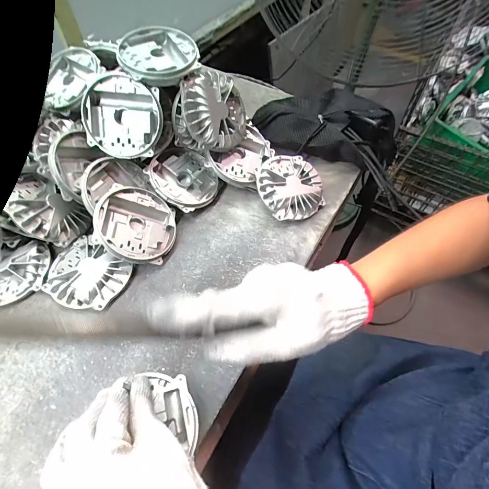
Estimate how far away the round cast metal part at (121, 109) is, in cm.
43.5
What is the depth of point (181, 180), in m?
0.474
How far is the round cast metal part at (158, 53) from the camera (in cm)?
42.5
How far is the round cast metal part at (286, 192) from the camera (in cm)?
48.4
